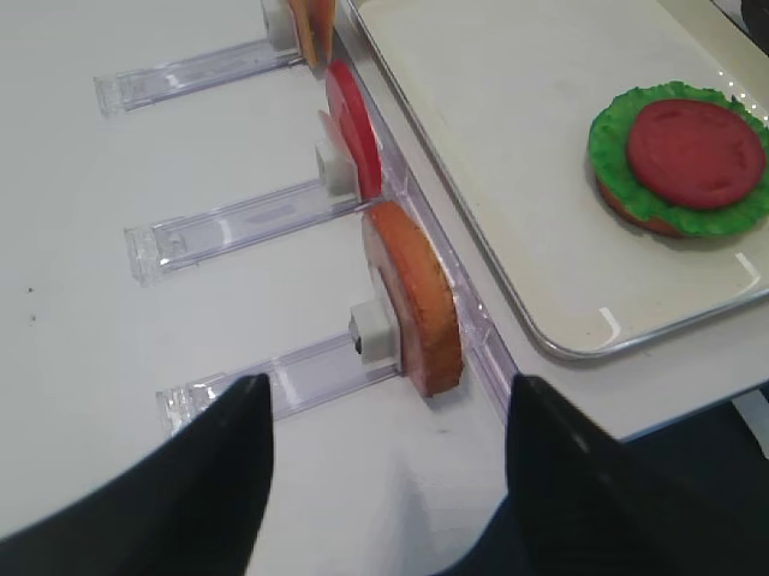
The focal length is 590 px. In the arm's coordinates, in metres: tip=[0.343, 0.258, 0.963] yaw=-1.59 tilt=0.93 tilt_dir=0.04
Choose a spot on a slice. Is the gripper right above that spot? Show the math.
Slice: at (399, 251)
Going straight down, the gripper lands at: (416, 530)
Gap right in the picture: about -0.001 m
Gap up in the picture: about 0.097 m
Picture right, in the arm's axes = (cos(yaw), sin(yaw)) = (cos(-1.59), sin(-1.59)) = (-0.019, -1.000)
Picture up, in the arm's axes = (-sin(yaw), cos(yaw)) = (1.000, -0.019)
Move = gap right * picture right + gap up * picture up = -0.001 * (-0.019, -1.000) + 0.097 * (1.000, -0.019) = (0.097, -0.001) m
Target = tip + move = (0.343, 0.258) + (0.097, -0.001) = (0.440, 0.257) m
Length of the move = sqrt(0.097^2 + (-0.001)^2) = 0.097 m
Lined up (within 0.02 m)? 0.097 >= 0.02, so no
